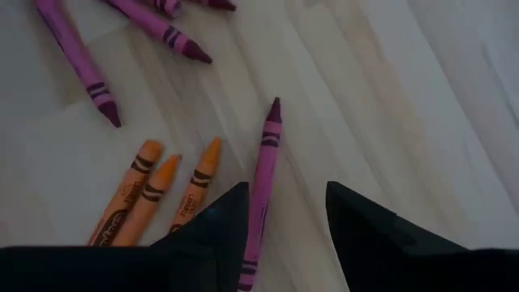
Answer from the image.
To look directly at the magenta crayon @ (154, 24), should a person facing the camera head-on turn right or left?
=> Right.
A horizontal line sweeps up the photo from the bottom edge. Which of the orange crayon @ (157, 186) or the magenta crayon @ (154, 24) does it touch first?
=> The orange crayon.
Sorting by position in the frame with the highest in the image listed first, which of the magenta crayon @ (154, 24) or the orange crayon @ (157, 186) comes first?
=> The magenta crayon.
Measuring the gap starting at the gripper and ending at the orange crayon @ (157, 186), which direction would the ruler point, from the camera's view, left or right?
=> Left.
